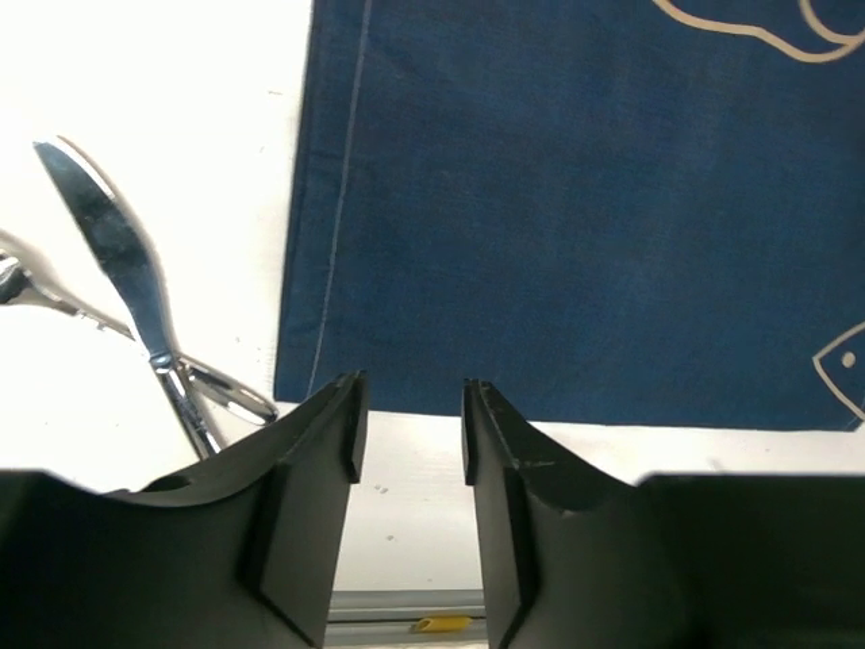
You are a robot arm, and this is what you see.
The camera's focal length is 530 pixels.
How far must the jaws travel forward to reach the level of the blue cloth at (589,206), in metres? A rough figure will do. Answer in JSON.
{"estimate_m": 0.17}
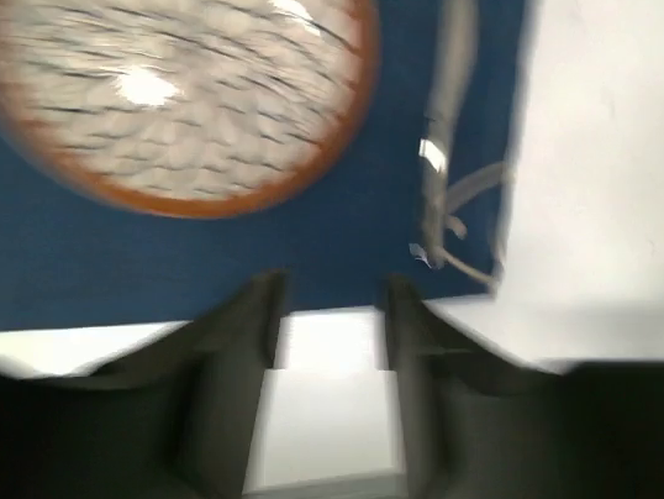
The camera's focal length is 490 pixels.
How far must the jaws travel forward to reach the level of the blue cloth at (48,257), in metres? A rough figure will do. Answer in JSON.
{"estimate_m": 0.09}
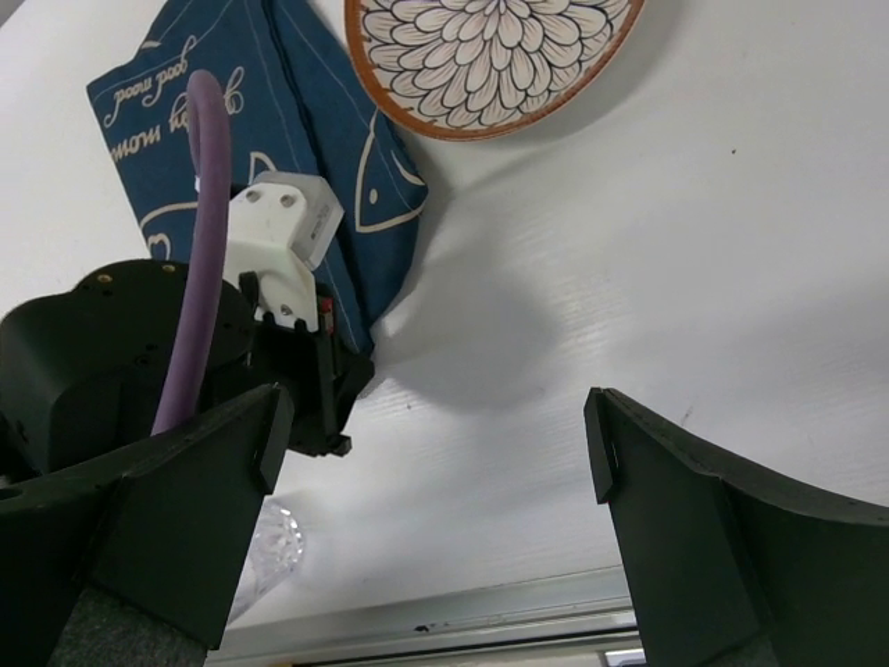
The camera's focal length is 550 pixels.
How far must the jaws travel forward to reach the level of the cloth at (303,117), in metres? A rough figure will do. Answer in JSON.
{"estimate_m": 0.32}
